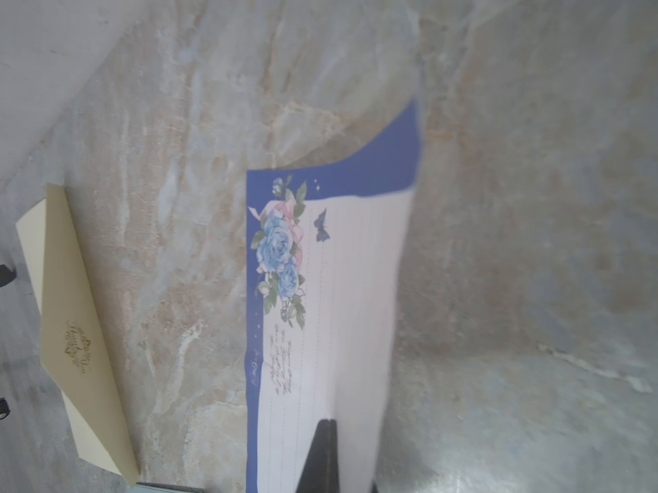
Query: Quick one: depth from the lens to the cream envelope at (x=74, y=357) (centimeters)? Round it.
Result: 21 cm
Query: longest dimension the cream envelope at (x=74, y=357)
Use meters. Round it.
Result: 0.23 m
